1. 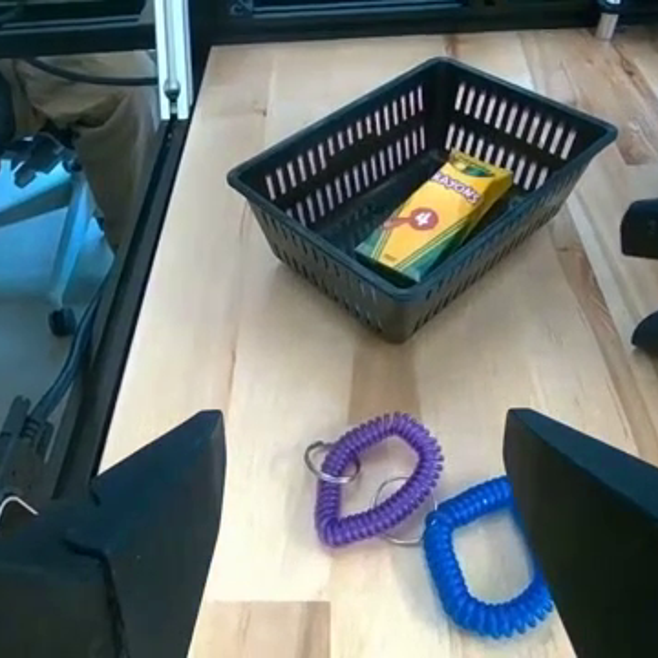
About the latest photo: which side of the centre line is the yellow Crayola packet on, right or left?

right

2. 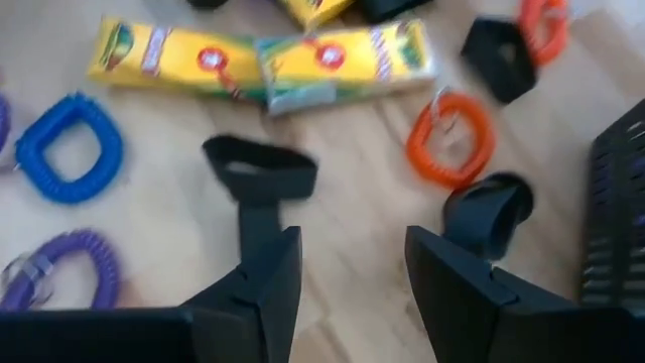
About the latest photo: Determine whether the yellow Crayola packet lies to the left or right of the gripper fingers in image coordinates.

left

